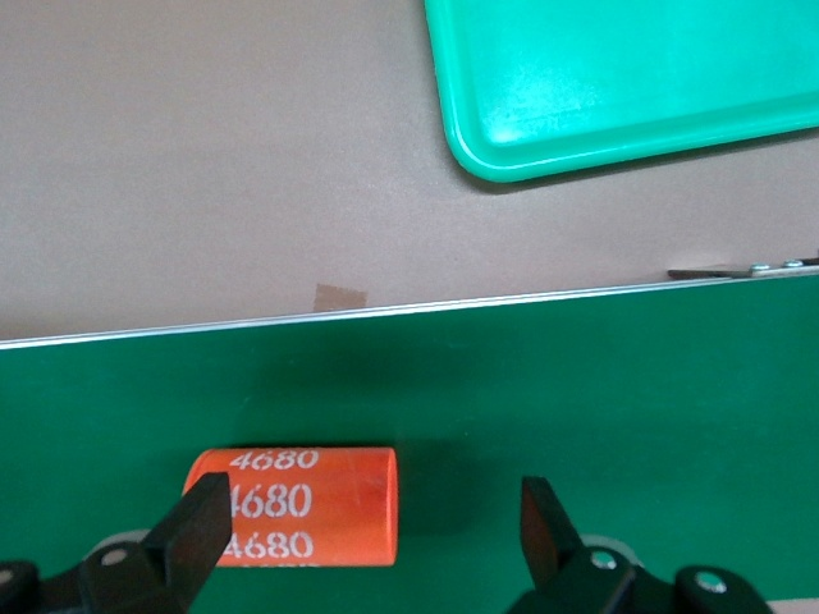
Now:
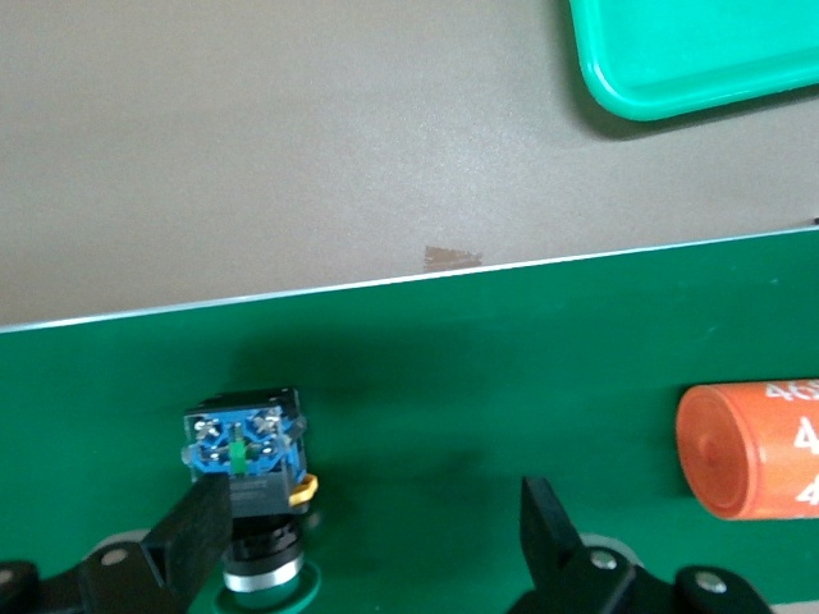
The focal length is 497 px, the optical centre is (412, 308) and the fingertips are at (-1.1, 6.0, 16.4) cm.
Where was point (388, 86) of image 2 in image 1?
[285, 140]
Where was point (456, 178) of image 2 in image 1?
[344, 223]
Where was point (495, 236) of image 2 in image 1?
[380, 275]
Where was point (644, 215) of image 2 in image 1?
[513, 262]
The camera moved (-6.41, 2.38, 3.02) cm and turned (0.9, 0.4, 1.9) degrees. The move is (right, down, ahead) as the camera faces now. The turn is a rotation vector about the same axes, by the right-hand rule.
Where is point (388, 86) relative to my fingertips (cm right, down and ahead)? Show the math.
Same point in image 1: (285, 140)
Lens distortion: small
Without the rotation = (285, 140) rotated by (-0.9, -0.4, -1.9) degrees = (277, 153)
Parallax in x = 277 − 388 = -111 px
Pixels from centre = 277 − 412 = -135 px
Depth = (focal length × move right − pixels from centre × move ahead) ÷ parallax = (497 × (-6.41) − (-135) × 3.02) ÷ (-111) = (-3185.77 − (-407.7)) ÷ (-111) = -2778.07 ÷ (-111) = 25.0 cm
Right of the camera = (x − centre x) × depth ÷ focal length = (388 − 412) × 25.0 ÷ 497 = -1.2 cm
Down from the camera = (y − centre y) × depth ÷ focal length = (86 − 308) × 25.0 ÷ 497 = -11.2 cm
Offset = (right, down, depth) − fingertips = (-1.2, -11.2, 25.0) − (-1.1, 6.0, 16.4) = (-0.1, -17.2, 8.6) cm
Is that point where the fingertips would close? no
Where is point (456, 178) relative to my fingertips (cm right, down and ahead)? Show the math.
Same point in image 1: (344, 223)
Lens distortion: small
Without the rotation = (344, 223) rotated by (-0.9, -0.4, -1.9) degrees = (338, 233)
Parallax in x = 338 − 456 = -118 px
Pixels from centre = 338 − 412 = -74 px
Depth = (focal length × move right − pixels from centre × move ahead) ÷ parallax = (497 × (-6.41) − (-74) × 3.02) ÷ (-118) = (-3185.77 − (-223.48)) ÷ (-118) = -2962.29 ÷ (-118) = 25.1 cm
Right of the camera = (x − centre x) × depth ÷ focal length = (456 − 412) × 25.1 ÷ 497 = 2.2 cm
Down from the camera = (y − centre y) × depth ÷ focal length = (178 − 308) × 25.1 ÷ 497 = -6.6 cm
Offset = (right, down, depth) − fingertips = (2.2, -6.6, 25.1) − (-1.1, 6.0, 16.4) = (3.3, -12.6, 8.7) cm
Is that point where the fingertips would close? no
